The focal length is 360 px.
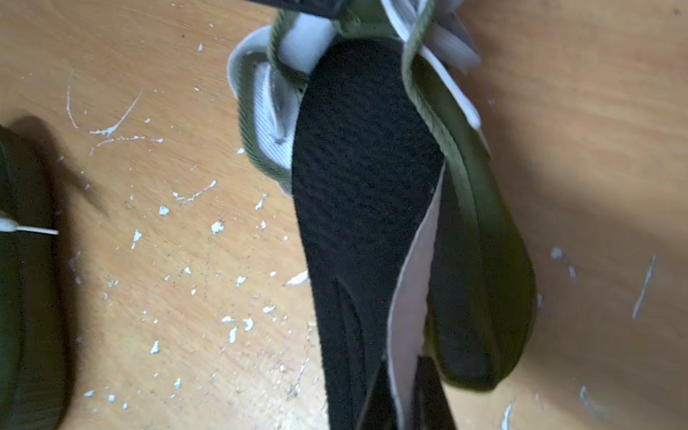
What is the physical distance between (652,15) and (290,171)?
0.225 meters

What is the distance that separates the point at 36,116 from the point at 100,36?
0.088 m

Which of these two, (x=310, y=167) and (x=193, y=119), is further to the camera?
(x=193, y=119)

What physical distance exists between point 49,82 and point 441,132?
405 millimetres

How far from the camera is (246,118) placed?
0.597 feet

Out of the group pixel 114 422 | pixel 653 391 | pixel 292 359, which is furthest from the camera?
pixel 114 422

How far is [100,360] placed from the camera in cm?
28.0

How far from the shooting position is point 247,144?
7.42 inches

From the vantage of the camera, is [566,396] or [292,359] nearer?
[566,396]

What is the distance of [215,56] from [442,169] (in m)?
0.240

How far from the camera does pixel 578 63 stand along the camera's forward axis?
0.629 feet

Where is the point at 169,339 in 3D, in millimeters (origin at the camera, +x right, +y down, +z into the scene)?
(-109, 73, 261)

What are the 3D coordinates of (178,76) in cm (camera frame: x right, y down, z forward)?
(-13.5, -10.9, 31.4)

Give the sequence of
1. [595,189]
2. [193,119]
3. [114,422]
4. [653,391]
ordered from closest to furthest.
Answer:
[653,391] < [595,189] < [114,422] < [193,119]

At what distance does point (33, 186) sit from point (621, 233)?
1.324 feet

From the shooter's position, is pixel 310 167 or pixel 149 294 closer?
pixel 310 167

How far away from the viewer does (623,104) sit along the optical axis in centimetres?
17.9

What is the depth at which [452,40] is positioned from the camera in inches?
6.01

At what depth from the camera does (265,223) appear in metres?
0.251

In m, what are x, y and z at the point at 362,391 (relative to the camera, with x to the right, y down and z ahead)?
(0.008, 0.059, 0.138)

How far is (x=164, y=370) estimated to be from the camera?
25.7 cm

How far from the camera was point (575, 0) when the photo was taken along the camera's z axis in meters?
0.200

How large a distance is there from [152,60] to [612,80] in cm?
35.5
